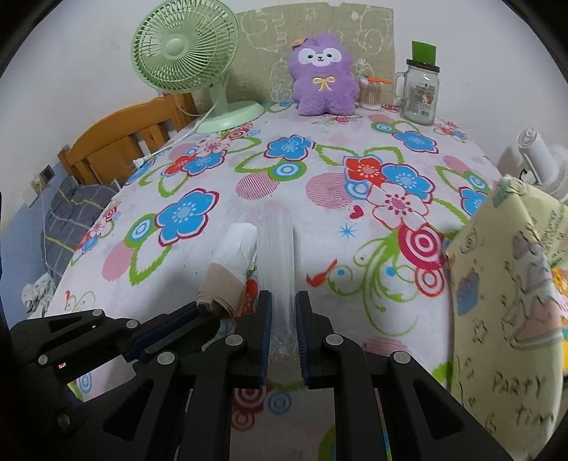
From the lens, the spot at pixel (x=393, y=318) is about 13.7 cm away.
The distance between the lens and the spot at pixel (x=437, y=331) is 12.3 cm.
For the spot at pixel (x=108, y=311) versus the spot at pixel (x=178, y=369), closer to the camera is the spot at pixel (x=178, y=369).
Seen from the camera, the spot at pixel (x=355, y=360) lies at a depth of 6.5 cm.
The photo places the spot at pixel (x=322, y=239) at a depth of 19.1 cm.
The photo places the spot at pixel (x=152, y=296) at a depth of 17.7 cm.
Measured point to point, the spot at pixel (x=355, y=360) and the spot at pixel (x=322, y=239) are 13.4 cm apart.
